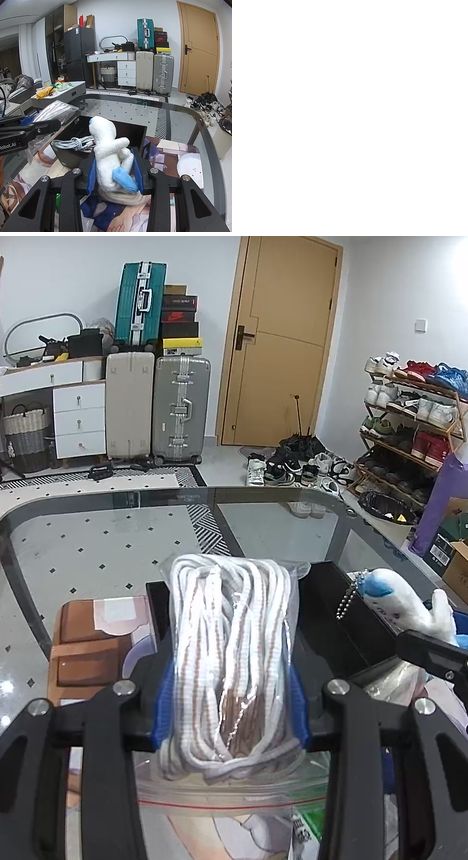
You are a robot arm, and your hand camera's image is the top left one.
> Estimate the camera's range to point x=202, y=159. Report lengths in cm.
21.7 centimetres
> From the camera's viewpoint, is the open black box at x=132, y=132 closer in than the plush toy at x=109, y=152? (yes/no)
no
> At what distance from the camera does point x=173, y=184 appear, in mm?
61 millimetres
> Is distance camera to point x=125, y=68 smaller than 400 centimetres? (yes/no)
yes
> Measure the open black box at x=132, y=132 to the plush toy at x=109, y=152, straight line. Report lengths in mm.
154 millimetres
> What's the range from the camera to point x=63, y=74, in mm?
2427 millimetres
